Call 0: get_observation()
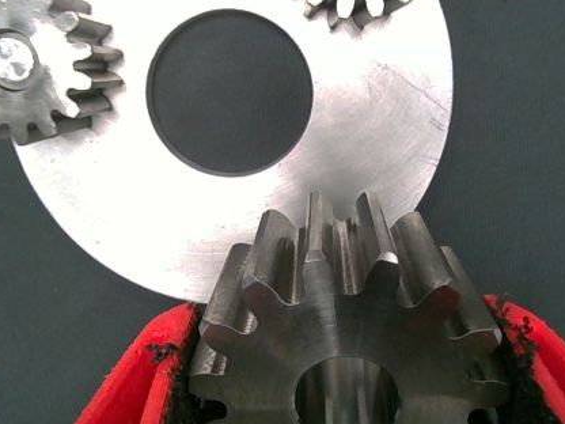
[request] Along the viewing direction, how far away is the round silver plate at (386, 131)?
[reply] 16.0 centimetres
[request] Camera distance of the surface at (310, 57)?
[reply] 15.4 centimetres
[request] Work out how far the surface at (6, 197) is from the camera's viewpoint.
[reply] 17.3 centimetres
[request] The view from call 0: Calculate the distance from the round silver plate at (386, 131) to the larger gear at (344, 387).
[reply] 9.4 centimetres
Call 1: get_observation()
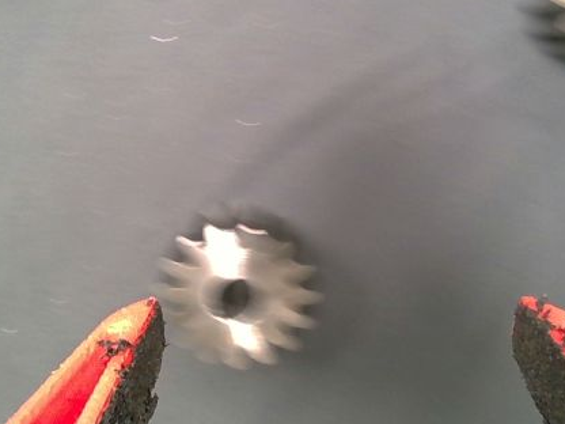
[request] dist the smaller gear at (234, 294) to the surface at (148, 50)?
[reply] 9.7 centimetres
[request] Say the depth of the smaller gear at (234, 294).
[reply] 20.8 centimetres
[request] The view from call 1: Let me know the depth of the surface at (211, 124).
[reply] 18.9 centimetres
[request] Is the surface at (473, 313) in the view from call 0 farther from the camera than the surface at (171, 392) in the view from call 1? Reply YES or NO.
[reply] NO
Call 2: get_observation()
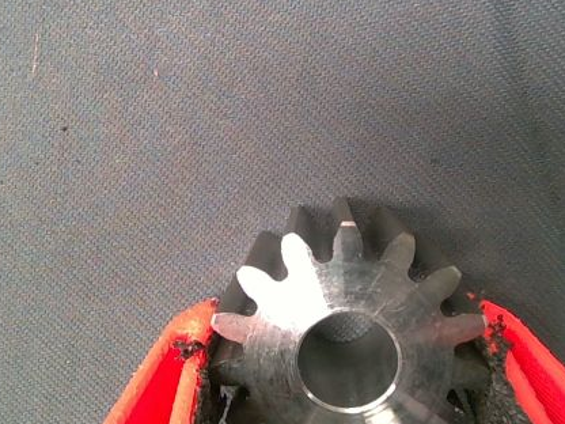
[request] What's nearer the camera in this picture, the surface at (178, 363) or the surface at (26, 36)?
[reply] The surface at (178, 363)
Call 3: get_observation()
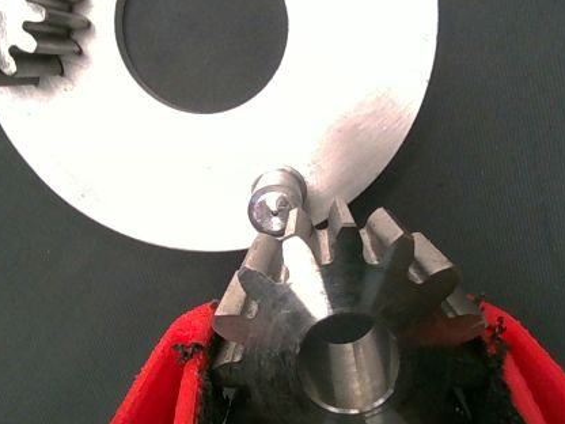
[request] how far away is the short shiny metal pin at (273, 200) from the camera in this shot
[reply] 13.5 centimetres
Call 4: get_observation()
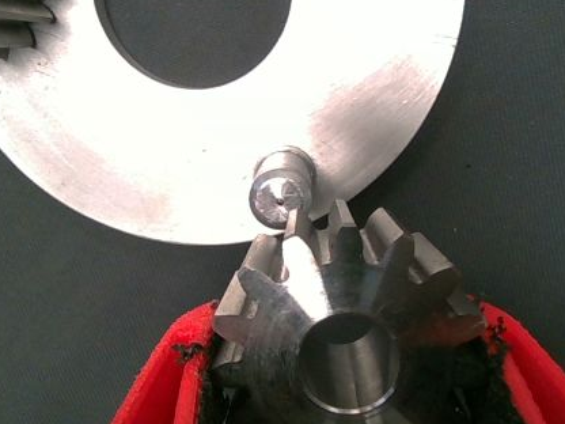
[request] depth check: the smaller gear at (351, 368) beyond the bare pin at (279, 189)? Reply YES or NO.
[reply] NO
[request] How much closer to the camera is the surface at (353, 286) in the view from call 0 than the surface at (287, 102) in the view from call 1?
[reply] 11.1 centimetres
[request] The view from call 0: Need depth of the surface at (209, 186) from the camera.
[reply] 16.5 centimetres
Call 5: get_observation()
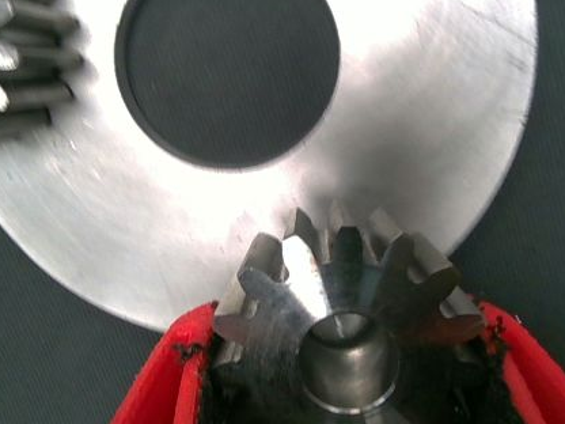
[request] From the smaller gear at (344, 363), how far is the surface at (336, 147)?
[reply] 5.3 centimetres
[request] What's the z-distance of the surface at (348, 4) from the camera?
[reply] 11.1 centimetres
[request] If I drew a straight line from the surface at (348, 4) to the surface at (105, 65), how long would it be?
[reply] 5.6 centimetres
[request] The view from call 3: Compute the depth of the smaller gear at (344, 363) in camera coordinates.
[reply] 8.5 centimetres
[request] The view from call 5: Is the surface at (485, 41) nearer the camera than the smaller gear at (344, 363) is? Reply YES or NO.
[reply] NO
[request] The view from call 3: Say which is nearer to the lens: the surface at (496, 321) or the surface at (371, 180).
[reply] The surface at (496, 321)
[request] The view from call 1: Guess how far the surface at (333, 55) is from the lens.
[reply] 18.3 centimetres
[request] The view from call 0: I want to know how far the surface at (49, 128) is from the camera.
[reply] 13.3 centimetres
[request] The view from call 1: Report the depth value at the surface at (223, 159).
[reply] 19.3 centimetres
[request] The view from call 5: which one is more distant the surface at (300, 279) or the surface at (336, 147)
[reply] The surface at (336, 147)
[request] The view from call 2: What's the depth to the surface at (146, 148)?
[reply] 10.3 centimetres
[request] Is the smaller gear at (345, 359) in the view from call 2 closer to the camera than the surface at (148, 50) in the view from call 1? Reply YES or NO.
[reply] YES
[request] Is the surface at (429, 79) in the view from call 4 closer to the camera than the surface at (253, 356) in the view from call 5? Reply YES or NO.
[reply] NO
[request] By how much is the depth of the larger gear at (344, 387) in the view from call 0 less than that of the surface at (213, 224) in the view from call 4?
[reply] 6.0 centimetres
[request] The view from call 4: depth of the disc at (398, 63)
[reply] 13.2 centimetres
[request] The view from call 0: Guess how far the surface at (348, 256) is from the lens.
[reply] 8.4 centimetres
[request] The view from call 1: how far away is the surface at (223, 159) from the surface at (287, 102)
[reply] 3.2 centimetres
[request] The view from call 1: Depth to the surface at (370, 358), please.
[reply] 21.5 centimetres
